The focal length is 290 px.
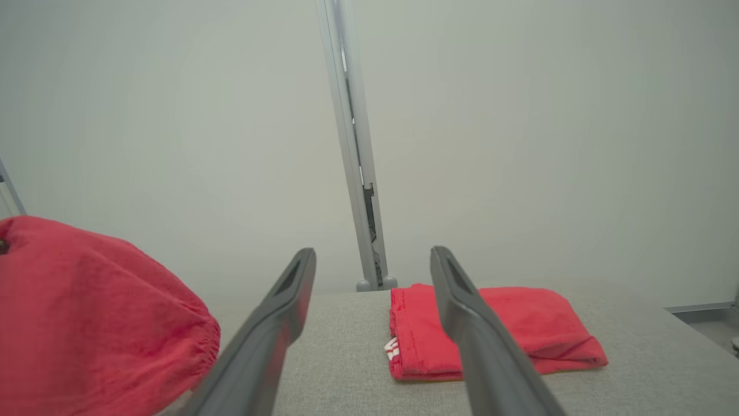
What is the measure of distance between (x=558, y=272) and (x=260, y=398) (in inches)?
33.14

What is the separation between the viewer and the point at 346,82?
2.088 feet

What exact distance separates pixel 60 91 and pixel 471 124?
102.2 cm

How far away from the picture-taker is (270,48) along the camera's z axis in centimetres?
62.0

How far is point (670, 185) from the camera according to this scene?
2.078 ft

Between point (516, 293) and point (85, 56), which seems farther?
point (85, 56)

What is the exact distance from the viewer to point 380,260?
771mm

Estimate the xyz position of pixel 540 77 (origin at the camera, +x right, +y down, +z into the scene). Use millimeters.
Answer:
(364, -324, 592)

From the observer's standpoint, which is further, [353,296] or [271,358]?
[353,296]

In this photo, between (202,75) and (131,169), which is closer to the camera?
(202,75)

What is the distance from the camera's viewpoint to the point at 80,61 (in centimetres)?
65.3

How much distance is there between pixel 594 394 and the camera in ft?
0.79

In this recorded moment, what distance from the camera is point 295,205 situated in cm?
72.9

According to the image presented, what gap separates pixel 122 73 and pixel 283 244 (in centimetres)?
56.1

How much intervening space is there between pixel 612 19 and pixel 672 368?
65.9 centimetres

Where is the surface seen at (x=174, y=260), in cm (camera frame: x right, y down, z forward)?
(-56.0, 8.7, 80.8)

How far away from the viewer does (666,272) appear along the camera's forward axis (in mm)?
701
